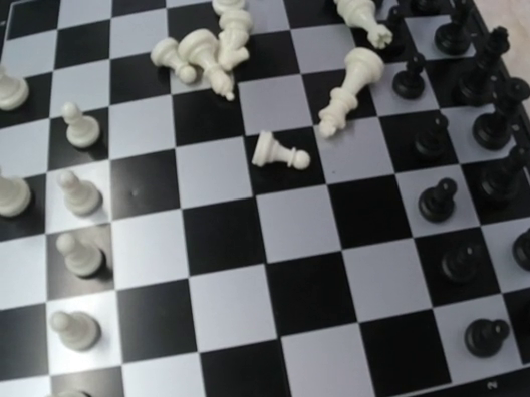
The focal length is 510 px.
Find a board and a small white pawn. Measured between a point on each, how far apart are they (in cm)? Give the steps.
Board: at (279, 316), depth: about 20.3 cm
Small white pawn: at (268, 152), depth: about 21.7 cm
Offset in the image plane: about 6.8 cm
Depth offset = 21.7 - 20.3 = 1.4 cm
Straight-line distance = sqrt(offset in the image plane^2 + depth offset^2) = sqrt(6.8^2 + 1.4^2) = 6.9 cm
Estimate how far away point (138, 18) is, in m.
0.260
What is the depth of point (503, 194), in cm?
22.0
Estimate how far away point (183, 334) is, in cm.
19.9
